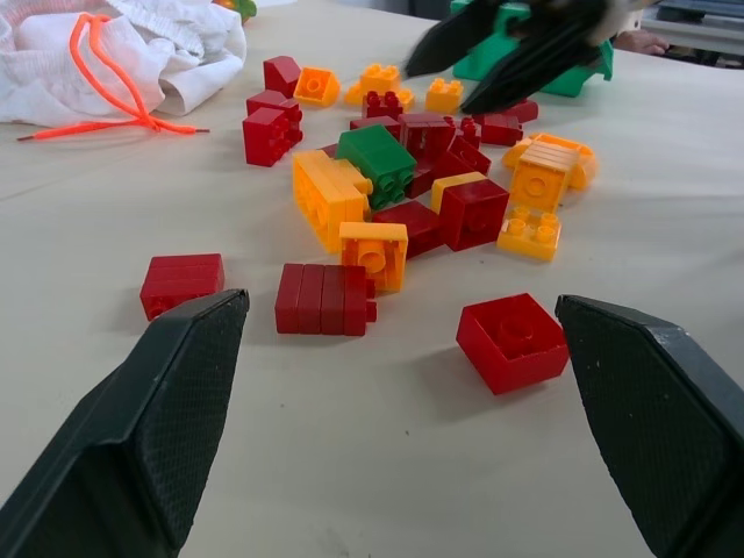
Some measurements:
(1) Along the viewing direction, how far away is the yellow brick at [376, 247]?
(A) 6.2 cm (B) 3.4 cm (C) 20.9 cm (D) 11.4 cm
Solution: (C) 20.9 cm
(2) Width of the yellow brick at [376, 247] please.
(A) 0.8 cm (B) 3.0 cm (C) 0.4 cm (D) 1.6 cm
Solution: (B) 3.0 cm
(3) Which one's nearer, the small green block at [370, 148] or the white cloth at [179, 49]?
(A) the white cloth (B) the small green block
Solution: (B) the small green block
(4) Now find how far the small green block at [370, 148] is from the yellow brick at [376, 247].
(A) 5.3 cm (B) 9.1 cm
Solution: (B) 9.1 cm
